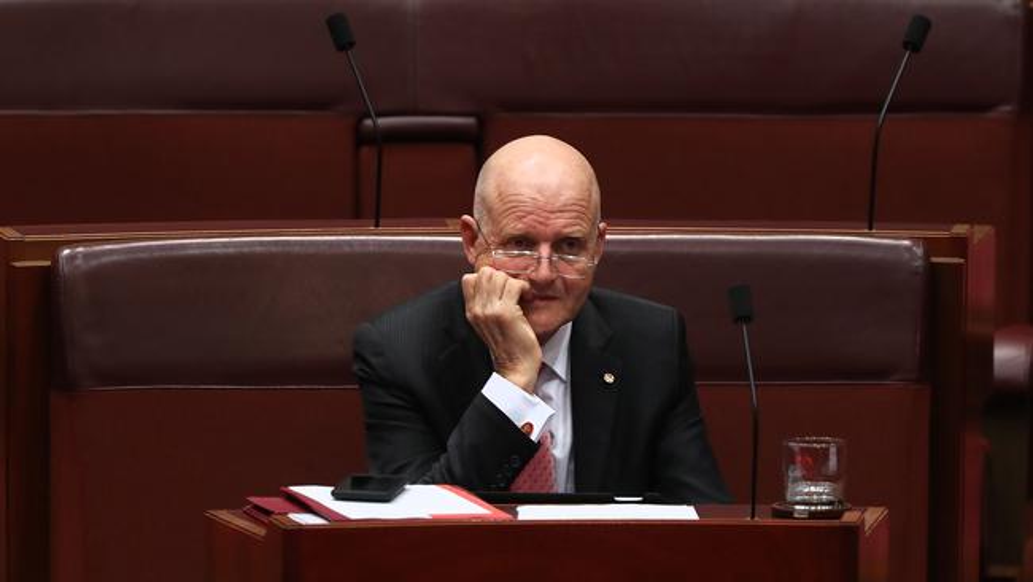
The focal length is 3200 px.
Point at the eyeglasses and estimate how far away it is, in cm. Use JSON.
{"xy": [534, 258], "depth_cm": 461.2}
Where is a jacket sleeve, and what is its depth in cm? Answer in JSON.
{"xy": [428, 425], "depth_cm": 469.0}
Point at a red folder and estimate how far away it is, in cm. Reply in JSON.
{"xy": [448, 488], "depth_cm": 409.9}
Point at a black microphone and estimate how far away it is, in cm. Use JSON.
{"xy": [744, 320], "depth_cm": 419.6}
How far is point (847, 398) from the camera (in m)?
5.011
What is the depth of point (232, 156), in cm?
584.8
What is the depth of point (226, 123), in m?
5.845
